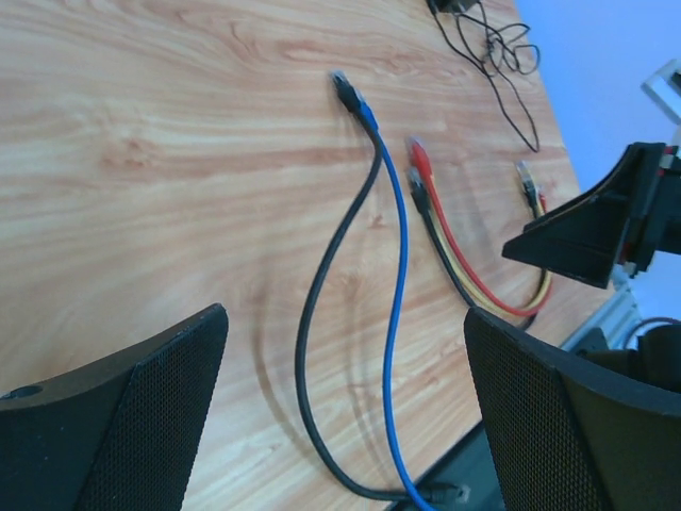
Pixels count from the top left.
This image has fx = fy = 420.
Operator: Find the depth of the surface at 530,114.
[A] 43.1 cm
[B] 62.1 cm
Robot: B
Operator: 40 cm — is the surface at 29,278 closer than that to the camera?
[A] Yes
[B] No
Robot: A
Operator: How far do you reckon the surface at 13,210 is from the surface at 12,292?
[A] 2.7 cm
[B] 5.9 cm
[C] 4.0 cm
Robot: C
